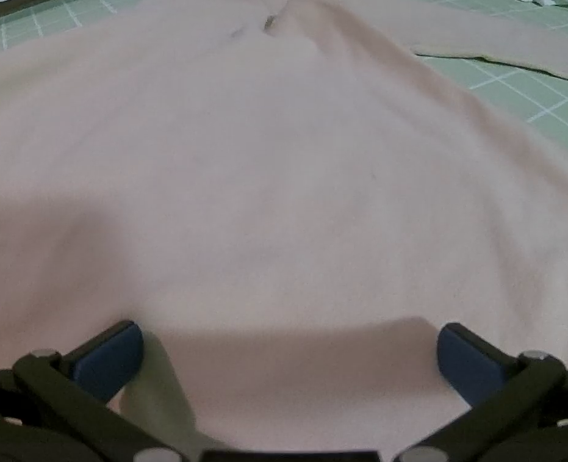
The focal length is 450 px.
**Question:** Range to the point at (375,111)? Tell me briefly.
**Answer:** Somewhere near 25 cm.

**Question:** need distance the point at (459,97) to the point at (288,268)
Tell me briefly.
**Answer:** Roughly 17 cm in a straight line.

**Question:** Of the point at (53,439) and the point at (460,381), which one is farther from the camera? Tell me briefly.
**Answer:** The point at (460,381) sits farther back.

**Question:** Is the camera more than 8 cm away from the point at (423,288)? Answer yes or no.
**Answer:** yes

**Question:** What's the distance between the point at (53,439) and the point at (460,381)? Tell me briefly.
**Answer:** That's roughly 10 cm.

**Question:** what is distance between the point at (423,288) and the point at (375,111)
Tell me briefly.
**Answer:** Looks like 12 cm.

**Question:** For this image, determine the depth of the point at (288,268). Tell me briefly.
**Answer:** 17 cm or so.

